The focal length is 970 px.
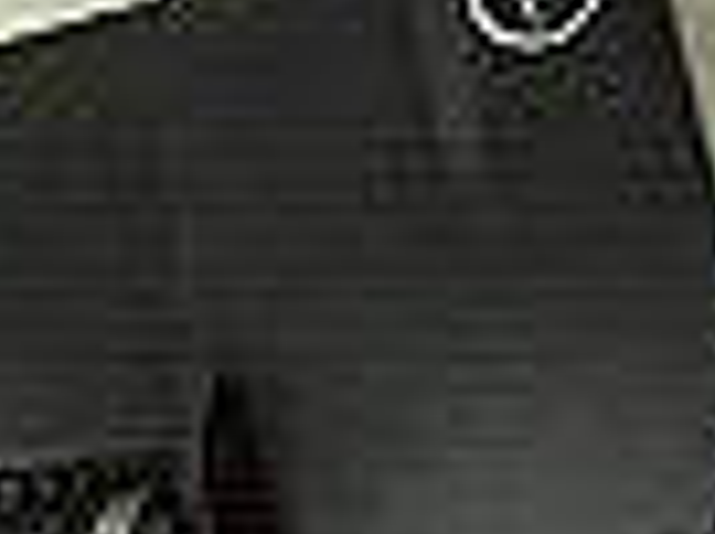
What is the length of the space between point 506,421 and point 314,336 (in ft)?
0.285

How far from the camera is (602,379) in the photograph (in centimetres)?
40.7

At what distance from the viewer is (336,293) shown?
419mm

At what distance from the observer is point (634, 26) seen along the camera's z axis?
0.416 metres

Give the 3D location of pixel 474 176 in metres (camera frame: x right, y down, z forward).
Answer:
(0.049, -0.039, 0.419)

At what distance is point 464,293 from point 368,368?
5.1cm

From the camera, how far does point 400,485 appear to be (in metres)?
0.406

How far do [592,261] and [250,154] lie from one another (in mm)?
153

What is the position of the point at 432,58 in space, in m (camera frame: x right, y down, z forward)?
(0.031, -0.090, 0.426)

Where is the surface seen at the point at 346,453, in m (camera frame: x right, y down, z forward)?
(-0.005, 0.079, 0.409)

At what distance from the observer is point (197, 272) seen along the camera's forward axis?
16.77 inches

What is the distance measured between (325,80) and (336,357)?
0.124 metres

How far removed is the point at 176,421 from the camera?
0.441 meters

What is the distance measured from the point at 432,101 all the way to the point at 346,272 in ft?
0.271

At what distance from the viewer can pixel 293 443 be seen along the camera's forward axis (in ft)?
1.345

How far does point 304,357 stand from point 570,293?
4.47 inches

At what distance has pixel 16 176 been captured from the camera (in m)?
0.494

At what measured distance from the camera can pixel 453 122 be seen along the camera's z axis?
1.385 ft
